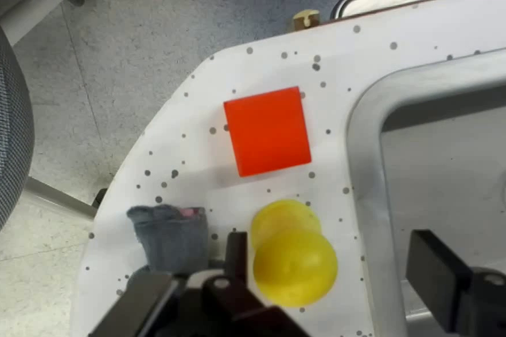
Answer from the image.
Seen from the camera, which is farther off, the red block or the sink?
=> the sink
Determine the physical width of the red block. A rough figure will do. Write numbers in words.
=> twenty-eight millimetres
